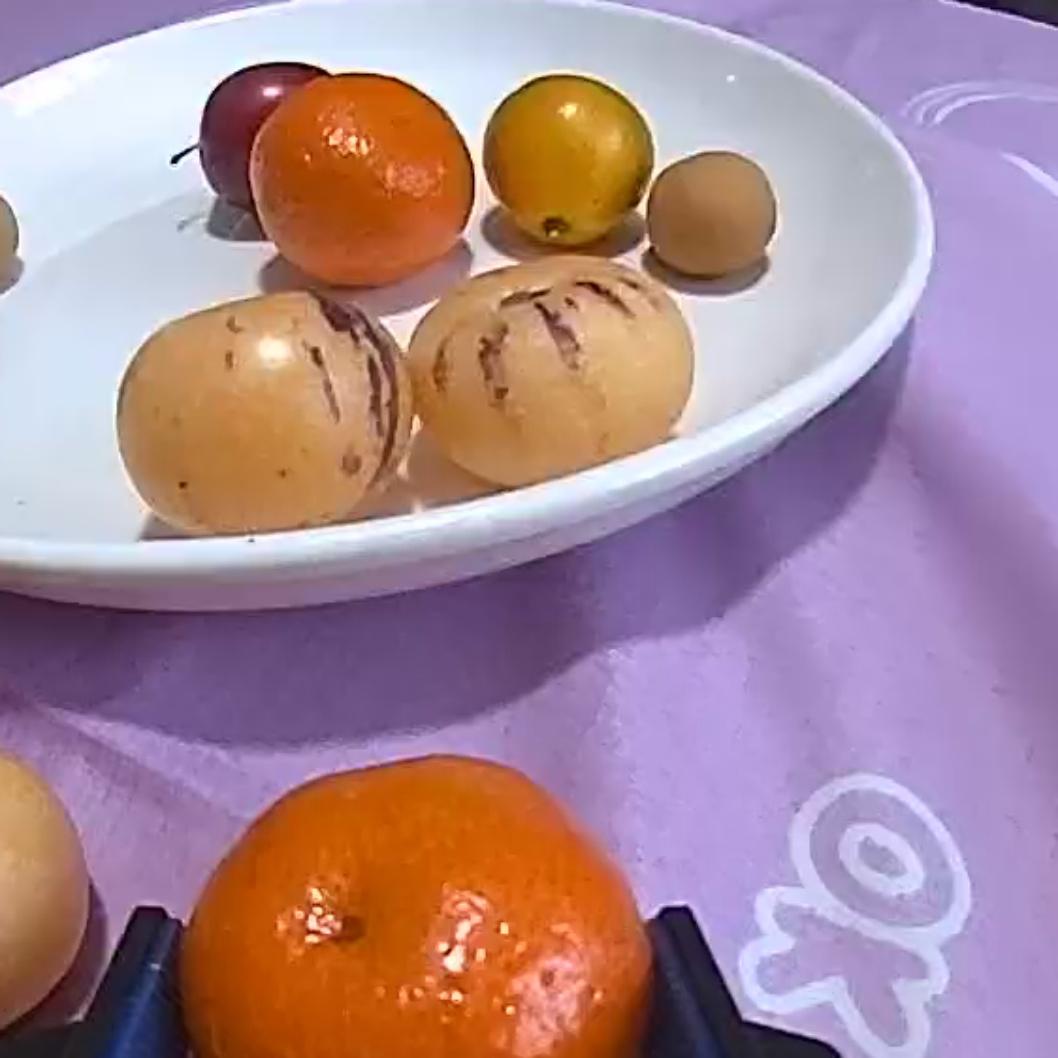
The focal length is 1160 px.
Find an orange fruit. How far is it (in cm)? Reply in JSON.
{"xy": [409, 979], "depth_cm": 9.9}
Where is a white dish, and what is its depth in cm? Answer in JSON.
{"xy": [2, 479], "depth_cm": 20.6}
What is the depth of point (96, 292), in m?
0.256
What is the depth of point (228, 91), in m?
0.246
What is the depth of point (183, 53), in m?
0.309
